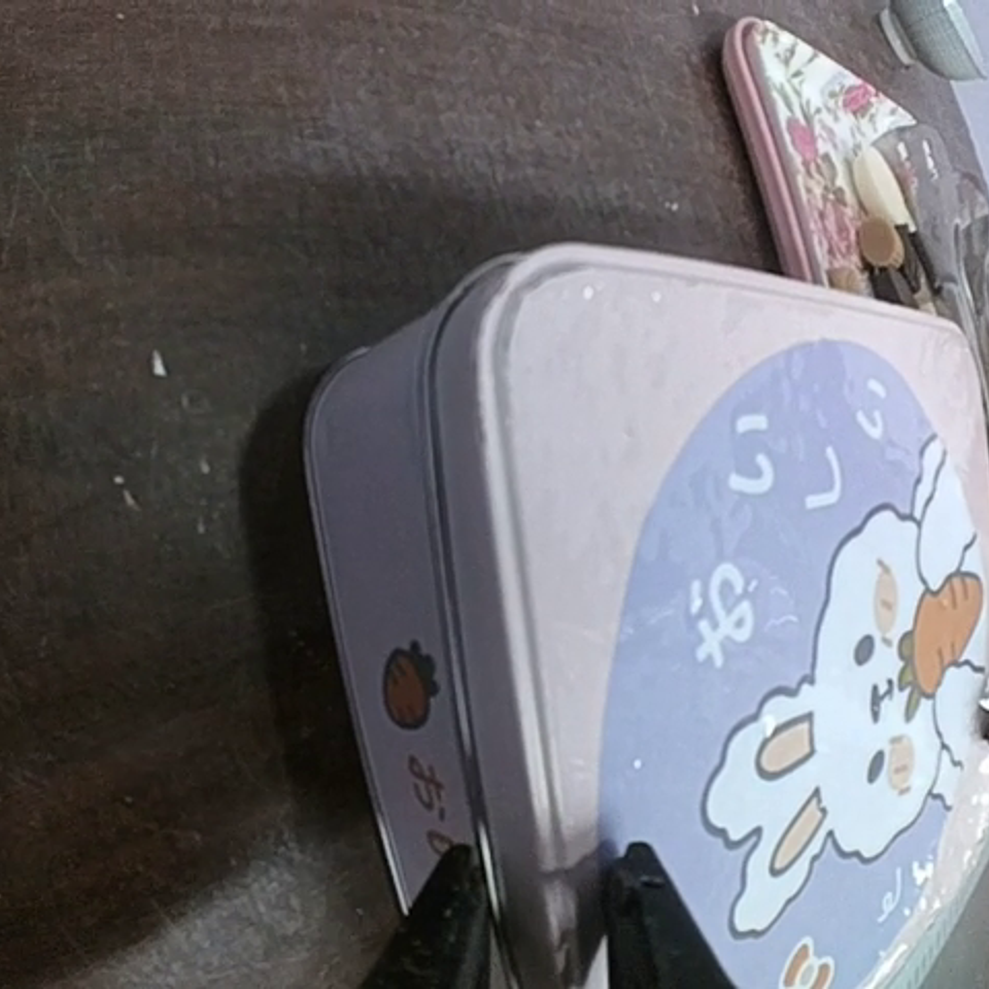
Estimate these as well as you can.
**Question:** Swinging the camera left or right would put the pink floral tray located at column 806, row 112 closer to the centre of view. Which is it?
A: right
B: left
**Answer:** A: right

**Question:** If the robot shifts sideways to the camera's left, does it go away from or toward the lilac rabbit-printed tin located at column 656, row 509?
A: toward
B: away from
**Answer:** B: away from

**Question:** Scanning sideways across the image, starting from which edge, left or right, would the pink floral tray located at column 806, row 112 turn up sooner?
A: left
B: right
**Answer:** B: right

